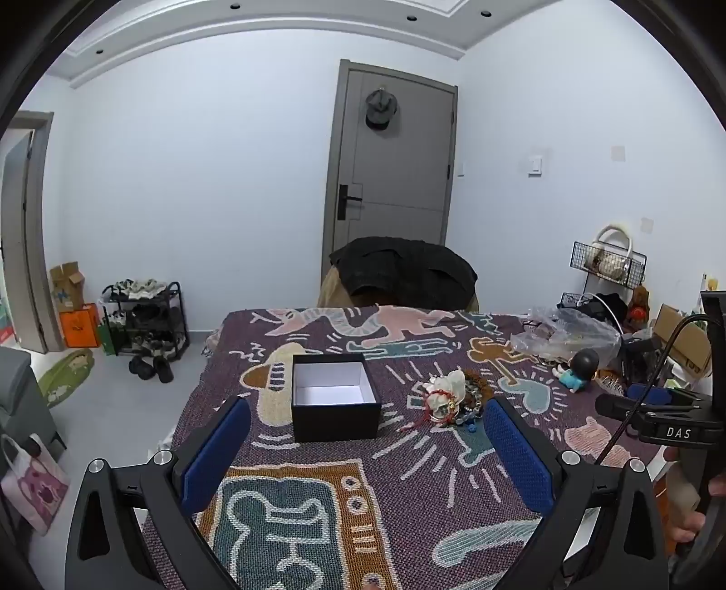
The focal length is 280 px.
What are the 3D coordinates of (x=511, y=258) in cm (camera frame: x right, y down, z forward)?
(76.6, -29.9, 130.9)

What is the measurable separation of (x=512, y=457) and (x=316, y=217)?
5.985 ft

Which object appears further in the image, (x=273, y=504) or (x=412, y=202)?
(x=412, y=202)

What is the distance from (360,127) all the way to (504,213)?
1.06 m

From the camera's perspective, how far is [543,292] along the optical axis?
43.21 inches

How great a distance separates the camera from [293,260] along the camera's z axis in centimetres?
180.3

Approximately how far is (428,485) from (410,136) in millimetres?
1984

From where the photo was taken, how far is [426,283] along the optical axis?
0.87m

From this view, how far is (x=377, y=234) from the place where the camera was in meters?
1.86

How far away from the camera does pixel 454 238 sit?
73.03 inches

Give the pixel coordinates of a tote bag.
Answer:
[34, 485]

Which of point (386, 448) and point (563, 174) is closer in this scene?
point (386, 448)

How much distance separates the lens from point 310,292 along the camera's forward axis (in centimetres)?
192.3

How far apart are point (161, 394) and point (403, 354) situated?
1.51 meters

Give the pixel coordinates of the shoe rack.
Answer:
[144, 317]

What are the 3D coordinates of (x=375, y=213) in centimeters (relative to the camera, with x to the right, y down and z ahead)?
(6.4, -69.3, 179.9)

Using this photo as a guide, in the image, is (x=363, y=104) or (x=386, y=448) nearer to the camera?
(x=386, y=448)

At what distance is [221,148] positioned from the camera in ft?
4.53

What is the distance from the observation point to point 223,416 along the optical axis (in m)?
0.09
